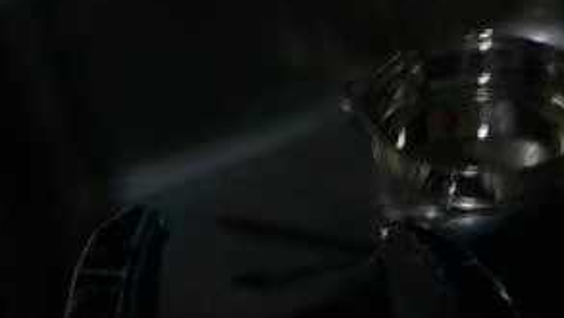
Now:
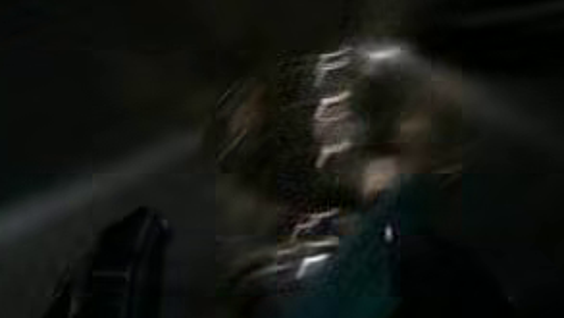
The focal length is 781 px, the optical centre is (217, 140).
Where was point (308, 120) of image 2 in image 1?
[468, 93]
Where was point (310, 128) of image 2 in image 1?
[469, 100]
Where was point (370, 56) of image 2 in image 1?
[529, 38]
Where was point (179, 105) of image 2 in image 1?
[340, 74]
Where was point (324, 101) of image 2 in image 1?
[483, 77]
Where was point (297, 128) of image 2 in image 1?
[455, 100]
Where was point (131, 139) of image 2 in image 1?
[293, 104]
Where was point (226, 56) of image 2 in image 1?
[386, 31]
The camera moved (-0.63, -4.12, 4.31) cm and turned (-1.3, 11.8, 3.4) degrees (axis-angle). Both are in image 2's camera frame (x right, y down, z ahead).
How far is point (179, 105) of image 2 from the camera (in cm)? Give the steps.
In image 1: (340, 74)
Lens distortion: small
With the camera's turn undone = (340, 74) rotated by (1.3, -11.8, -3.4) degrees = (174, 54)
Parallax in y = 54 - 105 = -51 px
Pixels from centre = 54 - 140 = -86 px
Depth = (focal length · move down - pixels from centre · move ahead) / parallax = (781 · (-4.12) - (-86) · 4.31) / (-51) = (-3217.72 - (-370.66)) / (-51) = -2847.06 / (-51) = 55.8 cm
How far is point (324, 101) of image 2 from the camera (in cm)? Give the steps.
In image 1: (483, 77)
Lens distortion: small
With the camera's turn undone = (483, 77) rotated by (1.3, -11.8, -3.4) degrees = (309, 52)
Parallax in y = 52 - 101 = -49 px
Pixels from centre = 52 - 140 = -88 px
Depth = (focal length · move down - pixels from centre · move ahead) / parallax = (781 · (-4.12) - (-88) · 4.31) / (-49) = (-3217.72 - (-379.28)) / (-49) = -2838.44 / (-49) = 57.9 cm
